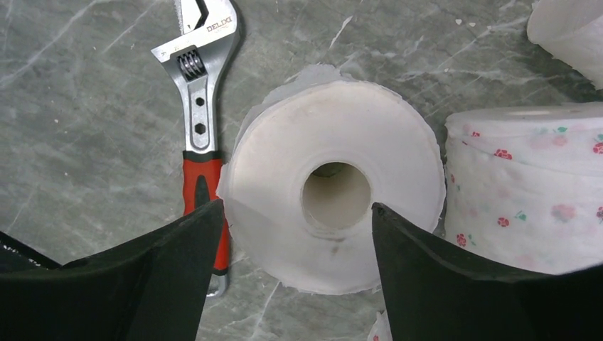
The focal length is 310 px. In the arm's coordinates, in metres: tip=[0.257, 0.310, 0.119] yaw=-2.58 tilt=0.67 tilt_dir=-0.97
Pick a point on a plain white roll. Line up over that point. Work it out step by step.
Plain white roll: at (342, 121)
Where the gripper would land: (296, 203)
Error right in the picture ≈ 0.022 m
Error up in the picture ≈ 0.041 m
Picture right, in the arm's axes = (cos(yaw), sin(yaw)) = (cos(-2.58), sin(-2.58)) = (-0.846, -0.533)
Picture up, in the arm's axes = (-sin(yaw), cos(yaw)) = (0.533, -0.846)
Move = error right × picture right + error up × picture up = 0.022 × (-0.846, -0.533) + 0.041 × (0.533, -0.846) = (0.003, -0.046) m
New position = tip + move = (0.257, 0.310) + (0.003, -0.046) = (0.260, 0.264) m
Length of the move = √(0.003² + (-0.046)²) = 0.046 m
Lined up to begin with (within 0.02 m)? 0.046 ≥ 0.02, so no
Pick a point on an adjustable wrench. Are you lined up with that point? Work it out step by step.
Adjustable wrench: at (193, 56)
Where the gripper would land: (296, 203)
Error right in the picture ≈ -0.082 m
Error up in the picture ≈ 0.084 m
Picture right, in the arm's axes = (cos(yaw), sin(yaw)) = (cos(-2.58), sin(-2.58)) = (-0.846, -0.533)
Picture up, in the arm's axes = (-sin(yaw), cos(yaw)) = (0.533, -0.846)
Move = error right × picture right + error up × picture up = -0.082 × (-0.846, -0.533) + 0.084 × (0.533, -0.846) = (0.114, -0.027) m
New position = tip + move = (0.257, 0.310) + (0.114, -0.027) = (0.371, 0.283) m
Length of the move = √(0.114² + (-0.027)²) = 0.117 m
Lined up (within 0.02 m)? 0.117 ≥ 0.02, so no
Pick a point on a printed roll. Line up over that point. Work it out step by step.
Printed roll: at (524, 152)
Where the gripper would land: (296, 203)
Error right in the picture ≈ 0.120 m
Error up in the picture ≈ 0.025 m
Picture right, in the arm's axes = (cos(yaw), sin(yaw)) = (cos(-2.58), sin(-2.58)) = (-0.846, -0.533)
Picture up, in the arm's axes = (-sin(yaw), cos(yaw)) = (0.533, -0.846)
Move = error right × picture right + error up × picture up = 0.120 × (-0.846, -0.533) + 0.025 × (0.533, -0.846) = (-0.088, -0.085) m
New position = tip + move = (0.257, 0.310) + (-0.088, -0.085) = (0.169, 0.225) m
Length of the move = √((-0.088)² + (-0.085)²) = 0.122 m
Lined up to begin with (within 0.02 m)? 0.122 ≥ 0.02, so no
